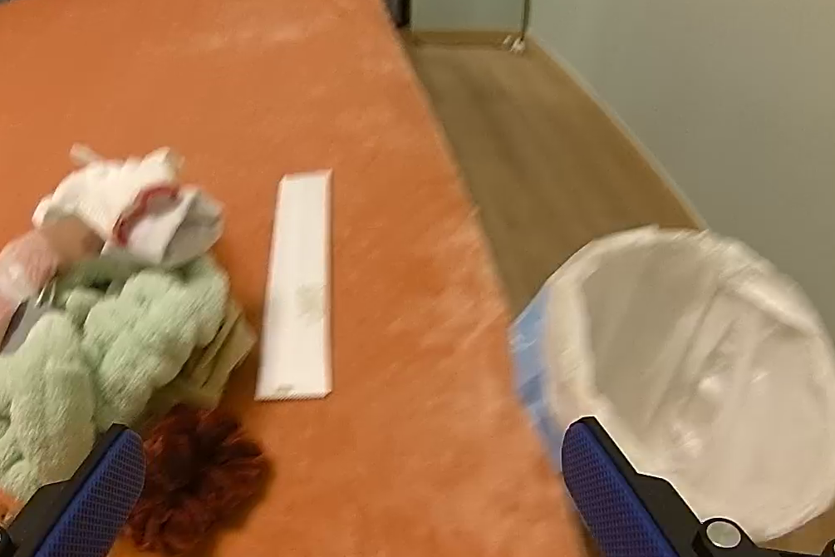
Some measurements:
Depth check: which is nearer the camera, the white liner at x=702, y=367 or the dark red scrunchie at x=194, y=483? In this photo, of the white liner at x=702, y=367 and the dark red scrunchie at x=194, y=483, the one closer to the camera is the dark red scrunchie.
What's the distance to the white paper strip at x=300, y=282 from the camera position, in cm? The distance between the lens and the white paper strip at x=300, y=282 is 36.5 centimetres.
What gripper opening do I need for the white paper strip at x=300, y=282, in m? A grasp on the white paper strip at x=300, y=282 requires a jaw opening of about 0.046 metres.
